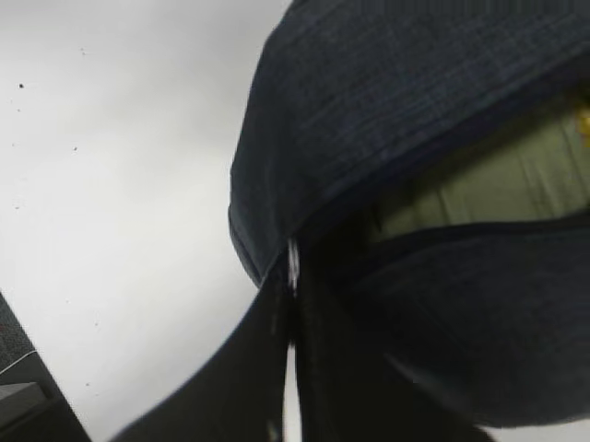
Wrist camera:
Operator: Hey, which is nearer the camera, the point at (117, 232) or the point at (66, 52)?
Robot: The point at (117, 232).
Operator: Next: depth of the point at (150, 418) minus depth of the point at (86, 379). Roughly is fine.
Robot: Approx. -0.20 meters.
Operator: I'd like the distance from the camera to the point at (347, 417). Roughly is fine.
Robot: Approx. 0.06 meters.
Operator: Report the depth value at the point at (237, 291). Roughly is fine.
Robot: Approx. 0.28 meters.
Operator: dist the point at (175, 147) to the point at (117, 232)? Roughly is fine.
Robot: Approx. 0.07 meters.
